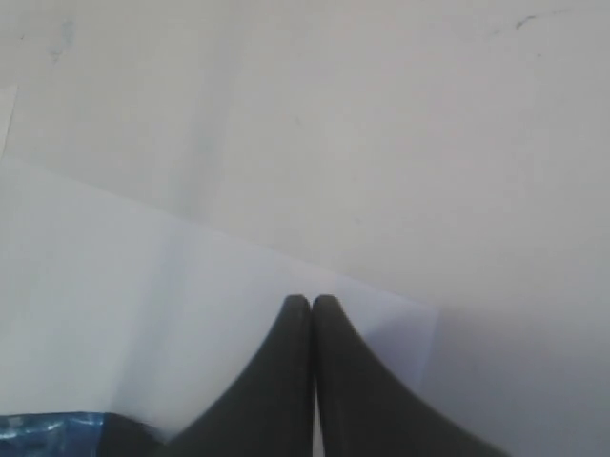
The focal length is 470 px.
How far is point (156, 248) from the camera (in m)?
0.16
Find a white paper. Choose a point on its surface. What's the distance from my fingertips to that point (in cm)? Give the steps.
Where the fingertips would meet: pixel (310, 339), depth ≈ 12.0 cm
White paper: pixel (136, 309), depth ≈ 16.0 cm
Forward = object depth - fingertip depth = 16.0 - 12.0 = 4.0 cm
Right of the fingertips ≈ -5.8 cm
Down from the fingertips ≈ 0.1 cm
Straight-line distance = √(forward² + right² + down²) = √(4.0² + (-5.8)² + 0.1²) = 7.0 cm
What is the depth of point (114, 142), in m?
0.19
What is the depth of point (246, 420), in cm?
6.7
